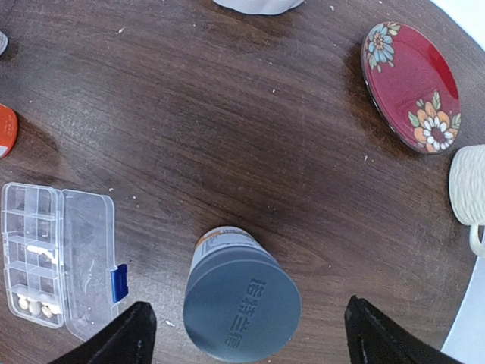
Prompt: Does the red flowered plate located at (410, 81) lie to the right of the claw here? Answer yes or no.
Response: yes

Prompt: In image coordinates, must the cream mug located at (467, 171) move up or down to reach the red flowered plate located at (410, 81)?
Response: up

Prompt: which way should the cream mug move sideways to be horizontally centered in the image? one word please.
Response: left

Prompt: Would the fingertips stop short of being level with the red flowered plate located at (410, 81) if the gripper moved 38 centimeters the way it points? Answer yes or no.
Response: no

